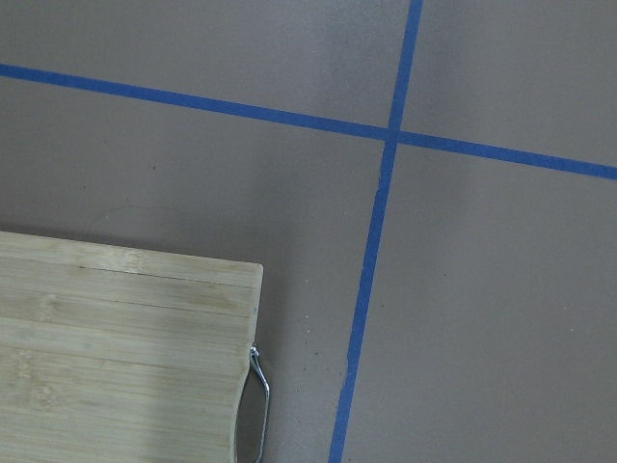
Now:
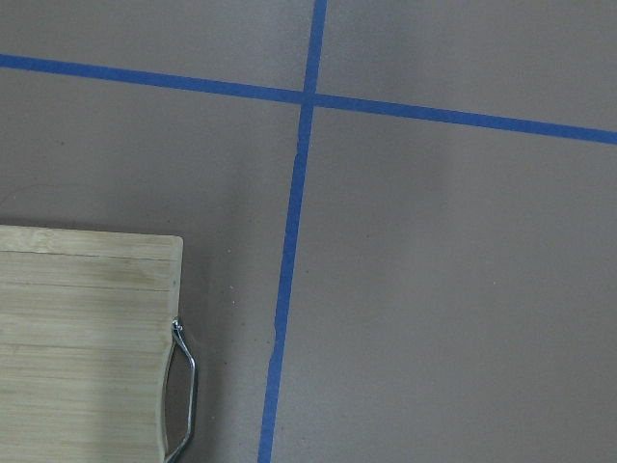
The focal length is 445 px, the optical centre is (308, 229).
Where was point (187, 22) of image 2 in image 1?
[278, 57]
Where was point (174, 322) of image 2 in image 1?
[252, 348]
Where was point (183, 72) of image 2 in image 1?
[272, 105]
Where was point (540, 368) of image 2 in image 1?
[614, 420]
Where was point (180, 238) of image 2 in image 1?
[261, 266]
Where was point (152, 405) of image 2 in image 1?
[227, 428]
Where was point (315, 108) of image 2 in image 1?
[399, 145]
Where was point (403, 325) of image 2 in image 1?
[475, 366]
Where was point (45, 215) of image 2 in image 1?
[134, 236]
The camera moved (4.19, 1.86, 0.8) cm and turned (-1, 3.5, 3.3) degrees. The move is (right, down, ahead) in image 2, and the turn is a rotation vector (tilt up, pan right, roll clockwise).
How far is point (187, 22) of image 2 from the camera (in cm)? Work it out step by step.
Same point in image 1: (278, 57)
Lens distortion: small
Without the rotation = (278, 57) rotated by (1, -3.5, -3.3) degrees = (240, 50)
Shift in x = 240 − 187 = 53 px
Pixels from centre = 240 − 308 = -68 px
Depth = (focal length × move right − pixels from centre × move ahead) ÷ shift = (445 × 4.19 − (-68) × 0.8) ÷ 53 = (1864.55 − (-54.4)) ÷ 53 = 1918.95 ÷ 53 = 36.2 cm
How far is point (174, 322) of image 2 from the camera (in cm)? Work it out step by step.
Same point in image 1: (252, 348)
Lens distortion: small
Without the rotation = (252, 348) rotated by (1, -3.5, -3.3) degrees = (231, 345)
Shift in x = 231 − 174 = 57 px
Pixels from centre = 231 − 308 = -77 px
Depth = (focal length × move right − pixels from centre × move ahead) ÷ shift = (445 × 4.19 − (-77) × 0.8) ÷ 57 = (1864.55 − (-61.6)) ÷ 57 = 1926.15 ÷ 57 = 33.8 cm
